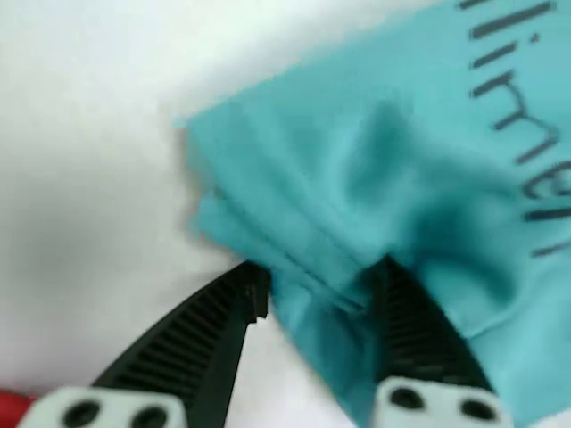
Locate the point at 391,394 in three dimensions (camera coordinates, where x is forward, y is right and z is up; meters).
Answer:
(0.076, 0.020, -0.034)

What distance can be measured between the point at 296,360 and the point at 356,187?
0.07m

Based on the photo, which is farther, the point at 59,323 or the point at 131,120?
the point at 59,323

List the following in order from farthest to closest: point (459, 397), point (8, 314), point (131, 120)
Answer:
point (8, 314) → point (131, 120) → point (459, 397)

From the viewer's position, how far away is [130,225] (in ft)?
0.39

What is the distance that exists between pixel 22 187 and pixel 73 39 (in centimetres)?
4.4

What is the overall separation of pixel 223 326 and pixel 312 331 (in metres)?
0.04

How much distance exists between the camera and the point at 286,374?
14.6cm

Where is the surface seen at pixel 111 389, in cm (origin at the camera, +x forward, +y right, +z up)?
(8.0, -3.4, -3.5)

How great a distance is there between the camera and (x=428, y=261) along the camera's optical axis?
0.396 feet

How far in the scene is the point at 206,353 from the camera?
0.09 m

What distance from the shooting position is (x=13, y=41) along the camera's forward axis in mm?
93

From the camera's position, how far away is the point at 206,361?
0.09 m

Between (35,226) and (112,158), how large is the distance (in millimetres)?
33

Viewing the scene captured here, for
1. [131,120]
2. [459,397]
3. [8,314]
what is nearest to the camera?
[459,397]

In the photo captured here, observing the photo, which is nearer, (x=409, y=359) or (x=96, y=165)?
(x=409, y=359)

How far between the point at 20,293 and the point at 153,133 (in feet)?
0.23

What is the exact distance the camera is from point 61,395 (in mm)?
76

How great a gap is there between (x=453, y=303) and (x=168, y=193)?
8.8 cm

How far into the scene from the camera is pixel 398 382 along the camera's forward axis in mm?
77

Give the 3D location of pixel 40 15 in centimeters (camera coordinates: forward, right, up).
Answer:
(9.2, -5.6, 4.5)

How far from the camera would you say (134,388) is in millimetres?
82

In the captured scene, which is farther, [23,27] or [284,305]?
[284,305]
